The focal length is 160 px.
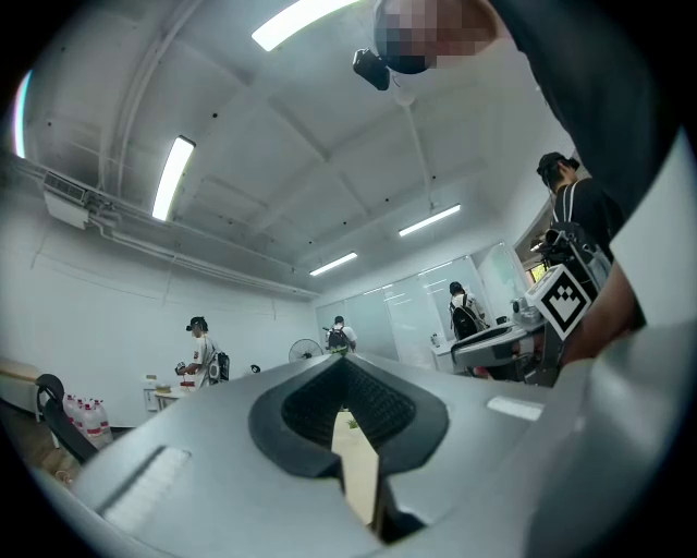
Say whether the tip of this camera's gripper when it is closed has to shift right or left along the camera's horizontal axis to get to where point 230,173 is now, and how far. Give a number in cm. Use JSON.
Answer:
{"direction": "left", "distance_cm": 181.4}

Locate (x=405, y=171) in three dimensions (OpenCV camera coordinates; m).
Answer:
(1.146, -2.016, 2.698)

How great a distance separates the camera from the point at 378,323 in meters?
4.039

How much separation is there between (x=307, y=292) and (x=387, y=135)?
3.995 metres

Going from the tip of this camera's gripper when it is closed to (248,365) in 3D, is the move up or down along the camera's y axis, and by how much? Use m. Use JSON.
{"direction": "down", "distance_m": 1.753}

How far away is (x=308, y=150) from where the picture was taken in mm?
2081

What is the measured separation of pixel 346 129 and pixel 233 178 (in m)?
1.910

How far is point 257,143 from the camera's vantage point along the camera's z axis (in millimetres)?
1746

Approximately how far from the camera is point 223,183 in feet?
6.944

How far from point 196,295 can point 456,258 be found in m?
5.580

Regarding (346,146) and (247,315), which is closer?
(346,146)

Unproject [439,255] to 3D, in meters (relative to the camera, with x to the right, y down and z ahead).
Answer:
(2.283, -0.537, 3.648)

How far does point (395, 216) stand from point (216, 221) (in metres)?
3.949

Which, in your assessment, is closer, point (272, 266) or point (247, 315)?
point (247, 315)

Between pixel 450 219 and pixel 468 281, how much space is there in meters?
1.634

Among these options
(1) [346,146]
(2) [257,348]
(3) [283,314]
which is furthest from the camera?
(3) [283,314]

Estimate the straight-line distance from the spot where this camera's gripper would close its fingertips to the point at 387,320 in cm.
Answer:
409.6

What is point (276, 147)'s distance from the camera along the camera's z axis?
6.216 ft

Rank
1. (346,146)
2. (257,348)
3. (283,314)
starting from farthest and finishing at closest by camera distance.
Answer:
(283,314) → (257,348) → (346,146)

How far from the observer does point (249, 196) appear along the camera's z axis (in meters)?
2.528

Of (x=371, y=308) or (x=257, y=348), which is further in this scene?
(x=371, y=308)

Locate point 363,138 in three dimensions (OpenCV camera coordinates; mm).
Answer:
(273, -2117, 2056)

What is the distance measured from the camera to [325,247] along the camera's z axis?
13.606ft

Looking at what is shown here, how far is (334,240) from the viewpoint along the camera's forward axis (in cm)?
391.4

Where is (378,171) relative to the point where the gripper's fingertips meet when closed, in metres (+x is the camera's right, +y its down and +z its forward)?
(0.594, -1.984, 2.543)

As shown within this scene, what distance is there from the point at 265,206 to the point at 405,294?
3.662 metres

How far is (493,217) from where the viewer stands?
10.153ft
